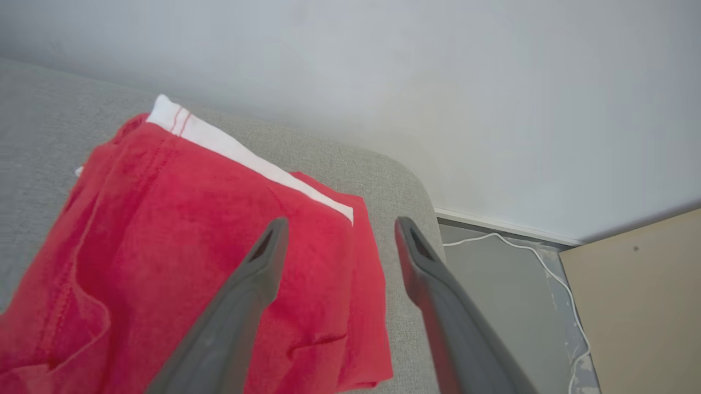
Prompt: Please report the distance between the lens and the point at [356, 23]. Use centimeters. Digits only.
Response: 30.3

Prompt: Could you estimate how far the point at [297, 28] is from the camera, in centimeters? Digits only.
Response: 30.8

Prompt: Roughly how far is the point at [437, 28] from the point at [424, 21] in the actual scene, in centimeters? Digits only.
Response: 1.7

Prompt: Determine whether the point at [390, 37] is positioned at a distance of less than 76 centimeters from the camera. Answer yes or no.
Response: Yes

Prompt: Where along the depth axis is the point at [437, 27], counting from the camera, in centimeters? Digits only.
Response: 30.4

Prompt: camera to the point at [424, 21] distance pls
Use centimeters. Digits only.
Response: 30.0

